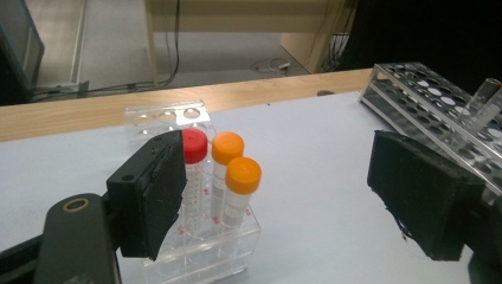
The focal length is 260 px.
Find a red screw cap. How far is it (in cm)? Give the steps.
Location: (194, 146)
Opposite edges: (195, 128), (195, 163)
Span in the image = 163 - 128 = 35 px
True span ~ 2.2 cm
Distance from the camera = focal length * true span / span in the image = 260 * 2.2 / 35 = 16.3 cm
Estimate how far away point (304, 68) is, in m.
2.003
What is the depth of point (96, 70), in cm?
160.6
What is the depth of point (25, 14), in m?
1.361
